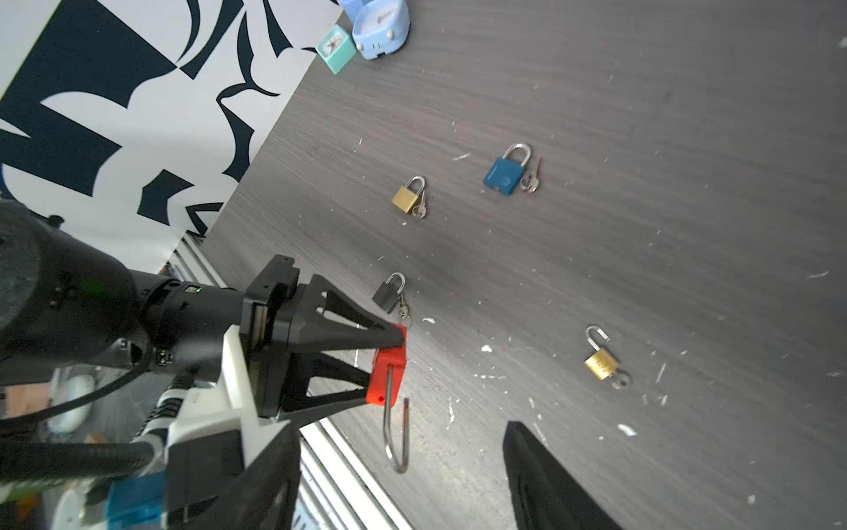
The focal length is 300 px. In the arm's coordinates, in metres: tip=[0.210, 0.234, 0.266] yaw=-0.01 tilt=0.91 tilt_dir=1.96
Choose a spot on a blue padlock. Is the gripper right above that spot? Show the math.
Blue padlock: at (504, 175)
Going straight down, the gripper lands at: (513, 396)
Error right in the image ≈ 0.023 m (measured parallel to the ground, though from here the point appears left of the landing spot)
Error up in the image ≈ 0.236 m
Image right, in the arm's axes = (cos(yaw), sin(yaw)) = (cos(-0.01), sin(-0.01)) = (1.000, -0.010)
Image up, in the arm's axes = (-sin(yaw), cos(yaw)) = (0.010, 1.000)
Move = error right × image right + error up × image up = 0.023 × (1.000, -0.010) + 0.236 × (0.010, 1.000) = (0.025, 0.236) m
New position = tip + move = (0.210, 0.234) + (0.025, 0.236) = (0.235, 0.470) m
Length of the move = √(0.025² + 0.236²) = 0.237 m
Lined up (within 0.02 m)? 0.237 ≥ 0.02, so no
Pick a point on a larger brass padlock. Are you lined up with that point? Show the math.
Larger brass padlock: at (604, 365)
Going straight down, the gripper lands at: (513, 396)
Error right in the image ≈ 0.087 m
Error up in the image ≈ 0.027 m
Image right, in the arm's axes = (cos(yaw), sin(yaw)) = (cos(-0.01), sin(-0.01)) = (1.000, -0.010)
Image up, in the arm's axes = (-sin(yaw), cos(yaw)) = (0.010, 1.000)
Move = error right × image right + error up × image up = 0.087 × (1.000, -0.010) + 0.027 × (0.010, 1.000) = (0.087, 0.026) m
New position = tip + move = (0.210, 0.234) + (0.087, 0.026) = (0.297, 0.260) m
Length of the move = √(0.087² + 0.026²) = 0.091 m
Lined up (within 0.02 m)? 0.091 ≥ 0.02, so no
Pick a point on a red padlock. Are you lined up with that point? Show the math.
Red padlock: at (389, 356)
Going straight down, the gripper lands at: (513, 396)
Error right in the image ≈ -0.054 m
Error up in the image ≈ 0.031 m
Image right, in the arm's axes = (cos(yaw), sin(yaw)) = (cos(-0.01), sin(-0.01)) = (1.000, -0.010)
Image up, in the arm's axes = (-sin(yaw), cos(yaw)) = (0.010, 1.000)
Move = error right × image right + error up × image up = -0.054 × (1.000, -0.010) + 0.031 × (0.010, 1.000) = (-0.054, 0.032) m
New position = tip + move = (0.210, 0.234) + (-0.054, 0.032) = (0.156, 0.266) m
Length of the move = √((-0.054)² + 0.032²) = 0.063 m
Lined up (within 0.02 m)? 0.063 ≥ 0.02, so no
